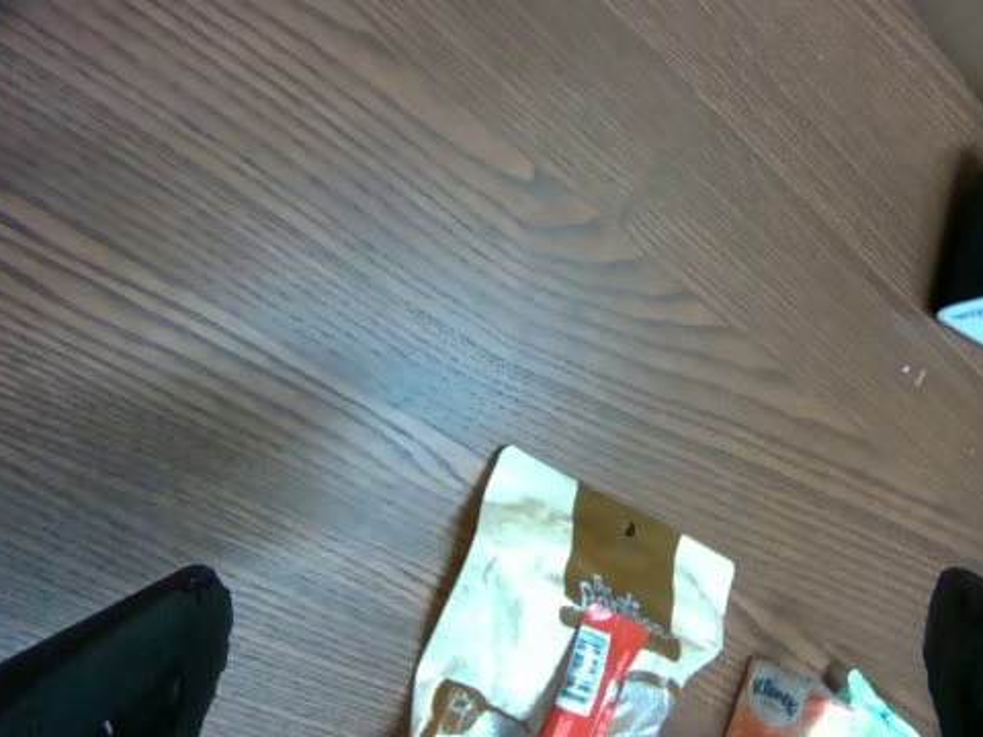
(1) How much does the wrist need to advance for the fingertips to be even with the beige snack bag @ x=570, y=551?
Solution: about 15.1 cm
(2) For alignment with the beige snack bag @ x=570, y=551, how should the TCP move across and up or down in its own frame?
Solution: right by 0.1 cm; down by 12.4 cm
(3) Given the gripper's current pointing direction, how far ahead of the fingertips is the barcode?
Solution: about 11.2 cm
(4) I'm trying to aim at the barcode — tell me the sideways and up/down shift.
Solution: right by 0.4 cm; down by 16.4 cm
